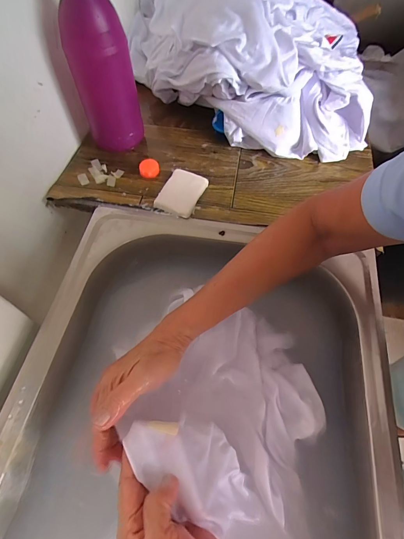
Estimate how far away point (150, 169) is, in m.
0.47
